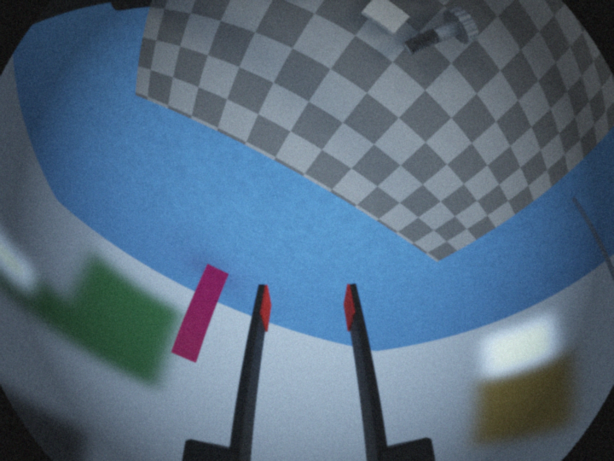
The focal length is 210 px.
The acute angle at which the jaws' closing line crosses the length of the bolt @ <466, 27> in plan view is 41 degrees.
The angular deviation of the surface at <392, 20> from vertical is 90 degrees.
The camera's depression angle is 39 degrees.
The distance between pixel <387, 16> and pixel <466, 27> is 9 centimeters.
